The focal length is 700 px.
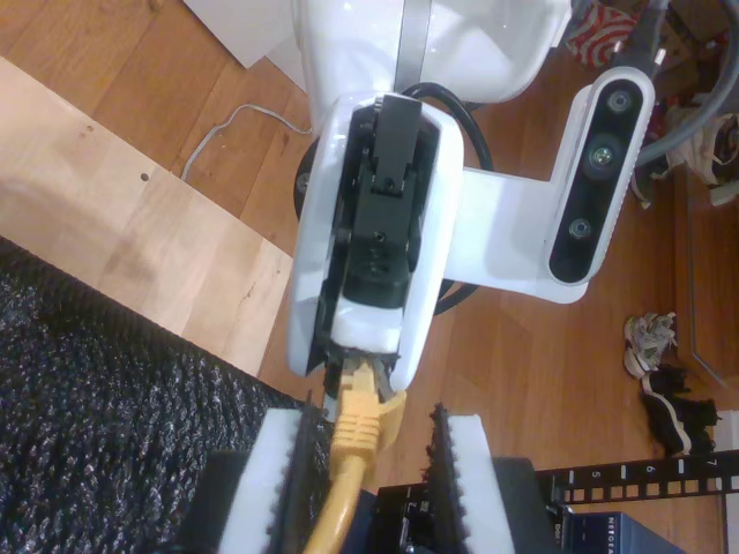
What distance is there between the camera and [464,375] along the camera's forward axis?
7.399 ft

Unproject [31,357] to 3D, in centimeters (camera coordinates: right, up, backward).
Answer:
(-22.8, -5.5, -46.8)

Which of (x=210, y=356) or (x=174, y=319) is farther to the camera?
(x=174, y=319)

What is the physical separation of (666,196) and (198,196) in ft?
11.97

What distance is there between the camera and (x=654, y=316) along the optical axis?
10.458ft

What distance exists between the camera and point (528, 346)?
8.406 feet

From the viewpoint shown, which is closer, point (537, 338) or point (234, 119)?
point (234, 119)

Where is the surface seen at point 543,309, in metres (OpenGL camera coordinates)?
(0.634, -0.135, -2.699)

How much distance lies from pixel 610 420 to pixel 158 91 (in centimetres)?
210.3

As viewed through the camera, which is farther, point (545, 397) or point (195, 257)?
point (545, 397)

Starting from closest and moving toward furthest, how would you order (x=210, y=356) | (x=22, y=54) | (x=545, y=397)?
(x=210, y=356), (x=22, y=54), (x=545, y=397)

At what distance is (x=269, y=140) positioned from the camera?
6.593 ft

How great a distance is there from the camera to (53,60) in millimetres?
1588

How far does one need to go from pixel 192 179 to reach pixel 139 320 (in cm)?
131.4

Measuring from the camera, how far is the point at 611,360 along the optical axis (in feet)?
9.74

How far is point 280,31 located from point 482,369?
4.005ft

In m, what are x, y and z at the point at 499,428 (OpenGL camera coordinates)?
(0.398, -0.506, -2.313)

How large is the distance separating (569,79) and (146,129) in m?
2.34

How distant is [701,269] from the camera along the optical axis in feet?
11.60

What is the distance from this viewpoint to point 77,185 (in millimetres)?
632

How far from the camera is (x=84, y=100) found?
162.0 cm

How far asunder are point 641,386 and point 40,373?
3.00 meters

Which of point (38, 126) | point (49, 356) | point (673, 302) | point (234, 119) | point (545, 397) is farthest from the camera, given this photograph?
point (673, 302)
